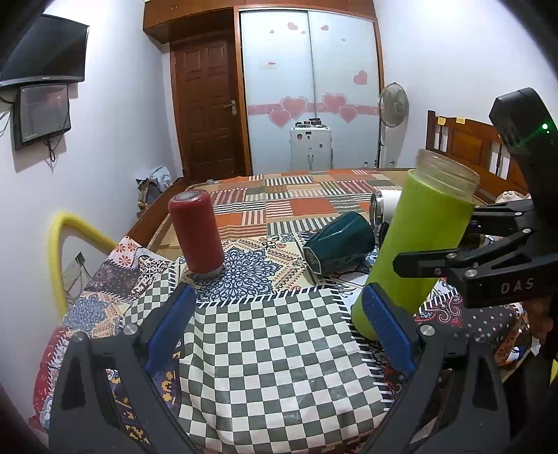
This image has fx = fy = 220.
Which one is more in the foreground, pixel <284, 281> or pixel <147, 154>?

Pixel <284, 281>.

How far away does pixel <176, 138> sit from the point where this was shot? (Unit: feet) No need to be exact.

Around 8 ft.

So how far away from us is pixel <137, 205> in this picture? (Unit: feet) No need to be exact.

Around 5 ft.

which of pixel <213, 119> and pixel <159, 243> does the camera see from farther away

Pixel <213, 119>.

